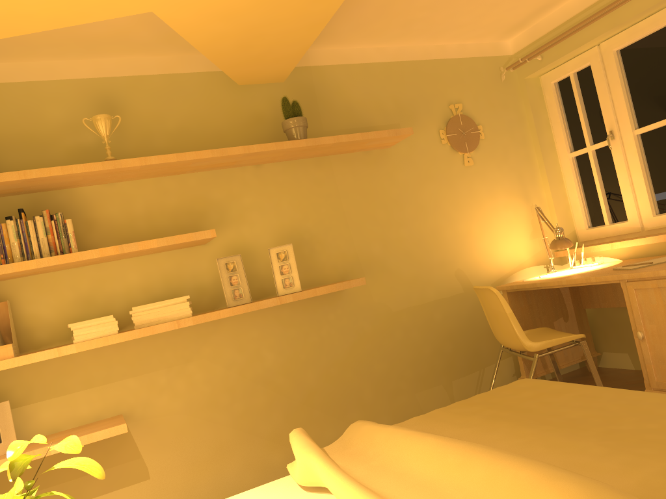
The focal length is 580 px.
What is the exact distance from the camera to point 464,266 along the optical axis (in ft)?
12.5

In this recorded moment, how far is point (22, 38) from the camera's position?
8.72 feet

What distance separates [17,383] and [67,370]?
0.72 ft

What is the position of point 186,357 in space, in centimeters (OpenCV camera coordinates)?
(-77, 56, 303)

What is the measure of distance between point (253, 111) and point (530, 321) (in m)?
2.19

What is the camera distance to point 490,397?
7.41 ft

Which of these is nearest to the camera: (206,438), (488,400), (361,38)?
(488,400)

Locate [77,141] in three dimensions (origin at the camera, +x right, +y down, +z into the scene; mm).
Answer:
(-1306, -549, 2943)

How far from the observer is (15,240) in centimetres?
256

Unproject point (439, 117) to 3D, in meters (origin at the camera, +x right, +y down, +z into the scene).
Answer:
(0.71, -0.88, 3.86)

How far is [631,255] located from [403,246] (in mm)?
1425

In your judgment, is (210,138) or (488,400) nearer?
(488,400)

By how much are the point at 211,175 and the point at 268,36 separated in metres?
0.88

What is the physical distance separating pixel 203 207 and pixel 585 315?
264 centimetres

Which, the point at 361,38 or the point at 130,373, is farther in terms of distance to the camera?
the point at 361,38

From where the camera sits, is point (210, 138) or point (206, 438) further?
point (210, 138)

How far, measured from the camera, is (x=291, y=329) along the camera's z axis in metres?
3.27

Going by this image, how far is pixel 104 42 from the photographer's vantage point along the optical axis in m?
2.87

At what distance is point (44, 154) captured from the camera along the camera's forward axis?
287 cm

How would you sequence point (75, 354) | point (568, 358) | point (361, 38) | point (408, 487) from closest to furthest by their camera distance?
point (408, 487) < point (75, 354) < point (361, 38) < point (568, 358)

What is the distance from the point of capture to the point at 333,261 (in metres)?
3.43

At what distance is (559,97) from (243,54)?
2.41 meters

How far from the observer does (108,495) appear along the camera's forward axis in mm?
2801
